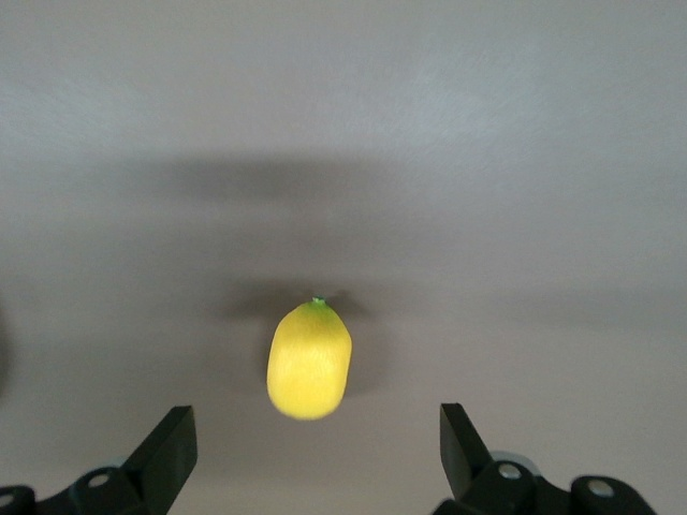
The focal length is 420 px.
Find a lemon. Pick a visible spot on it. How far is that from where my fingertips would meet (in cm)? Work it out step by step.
Where the fingertips would meet: pixel (318, 410), depth ≈ 16.4 cm
Lemon: pixel (310, 359), depth ≈ 27.2 cm
Ahead = object depth − fingertip depth = 27.2 − 16.4 = 10.8 cm
Right of the fingertips ≈ -1.2 cm
Down from the fingertips ≈ 0.6 cm
Total distance = √(ahead² + right² + down²) = √(10.8² + (-1.2)² + 0.6²) = 10.9 cm
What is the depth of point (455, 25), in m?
0.266
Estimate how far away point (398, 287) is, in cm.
31.4
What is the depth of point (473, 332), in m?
0.320
